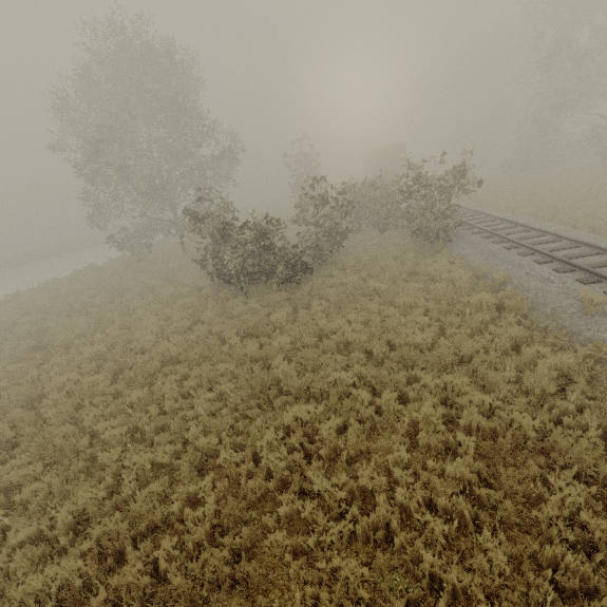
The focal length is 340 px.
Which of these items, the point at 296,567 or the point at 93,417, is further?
the point at 93,417

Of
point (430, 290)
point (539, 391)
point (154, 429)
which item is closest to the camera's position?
point (539, 391)

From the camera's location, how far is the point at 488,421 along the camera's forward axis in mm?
5957

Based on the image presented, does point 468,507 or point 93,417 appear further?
point 93,417

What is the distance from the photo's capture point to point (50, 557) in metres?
4.94

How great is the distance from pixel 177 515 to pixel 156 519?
1.47ft

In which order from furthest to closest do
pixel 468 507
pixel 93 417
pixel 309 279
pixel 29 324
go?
pixel 29 324 → pixel 309 279 → pixel 93 417 → pixel 468 507

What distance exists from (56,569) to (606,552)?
22.9 feet

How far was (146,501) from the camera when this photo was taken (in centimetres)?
554

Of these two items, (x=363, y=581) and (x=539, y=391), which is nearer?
(x=363, y=581)

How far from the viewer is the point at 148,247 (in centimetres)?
2576

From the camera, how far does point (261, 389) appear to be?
818 centimetres

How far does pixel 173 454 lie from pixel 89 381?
4541 mm

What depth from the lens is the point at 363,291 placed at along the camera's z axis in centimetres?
1258

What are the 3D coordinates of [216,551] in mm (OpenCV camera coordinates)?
(-1128, 3259, 4400)

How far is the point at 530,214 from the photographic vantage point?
17997 millimetres

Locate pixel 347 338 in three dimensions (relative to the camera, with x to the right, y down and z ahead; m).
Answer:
(1.34, 1.04, 9.99)

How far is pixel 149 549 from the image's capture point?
4.92 metres

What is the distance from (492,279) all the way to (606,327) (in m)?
4.16

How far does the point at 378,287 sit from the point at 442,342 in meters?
4.53

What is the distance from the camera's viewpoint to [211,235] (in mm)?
15441
